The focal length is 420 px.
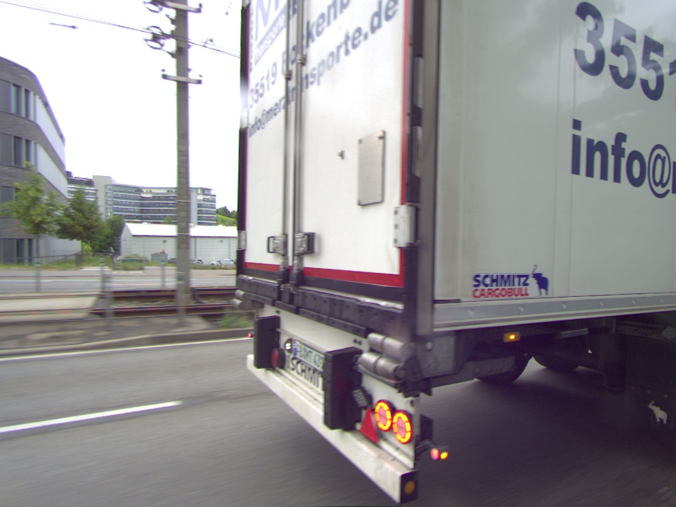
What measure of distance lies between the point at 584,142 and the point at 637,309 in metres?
0.99

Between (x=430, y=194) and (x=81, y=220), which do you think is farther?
(x=81, y=220)

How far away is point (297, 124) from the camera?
50.2 inches

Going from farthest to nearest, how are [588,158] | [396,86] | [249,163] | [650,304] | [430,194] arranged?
[650,304], [588,158], [430,194], [396,86], [249,163]

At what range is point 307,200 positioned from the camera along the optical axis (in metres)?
1.35

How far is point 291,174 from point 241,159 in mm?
241

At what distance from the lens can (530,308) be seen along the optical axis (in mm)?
1782

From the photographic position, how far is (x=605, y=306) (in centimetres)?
212

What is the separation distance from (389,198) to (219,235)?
0.59 metres

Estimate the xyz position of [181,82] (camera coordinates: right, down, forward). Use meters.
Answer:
(-0.38, -0.40, 1.02)

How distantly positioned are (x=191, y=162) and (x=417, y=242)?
87 centimetres

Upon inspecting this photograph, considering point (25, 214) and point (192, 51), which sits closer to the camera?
point (192, 51)

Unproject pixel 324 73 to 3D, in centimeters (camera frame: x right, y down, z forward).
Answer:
(-4, -50, 122)

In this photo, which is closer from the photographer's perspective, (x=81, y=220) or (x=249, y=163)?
(x=249, y=163)

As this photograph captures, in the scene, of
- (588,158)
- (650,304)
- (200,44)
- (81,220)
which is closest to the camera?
(200,44)

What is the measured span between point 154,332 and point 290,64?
700 centimetres

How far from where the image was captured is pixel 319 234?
4.13 ft

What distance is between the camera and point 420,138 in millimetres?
1537

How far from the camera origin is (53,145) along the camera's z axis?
45.4 m

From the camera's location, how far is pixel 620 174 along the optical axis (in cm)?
223

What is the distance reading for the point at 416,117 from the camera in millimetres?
1517

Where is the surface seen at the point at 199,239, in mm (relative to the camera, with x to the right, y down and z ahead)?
(-397, -39, 1219)

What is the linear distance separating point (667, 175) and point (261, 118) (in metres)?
2.57
